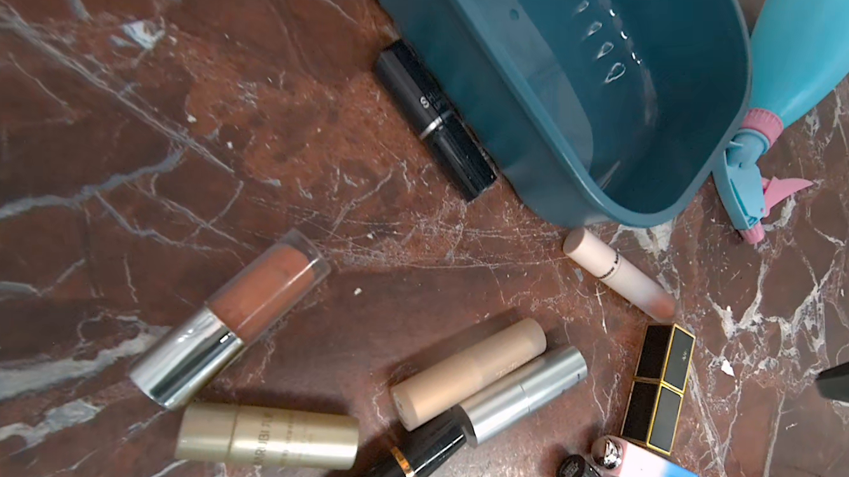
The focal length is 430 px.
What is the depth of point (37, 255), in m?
0.15
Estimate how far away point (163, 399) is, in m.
0.15
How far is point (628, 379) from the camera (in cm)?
28.4
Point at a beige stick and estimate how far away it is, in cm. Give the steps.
Location: (469, 370)
Opposite edges: (397, 410), (542, 329)
Apparent span = sqrt((542 - 397)**2 + (410 - 329)**2) = 166 px
Physical span ~ 8.4 cm
Depth = focal length * physical span / apparent span = 430 * 8.4 / 166 = 21.8 cm
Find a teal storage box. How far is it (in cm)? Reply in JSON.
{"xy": [572, 52], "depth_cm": 26.7}
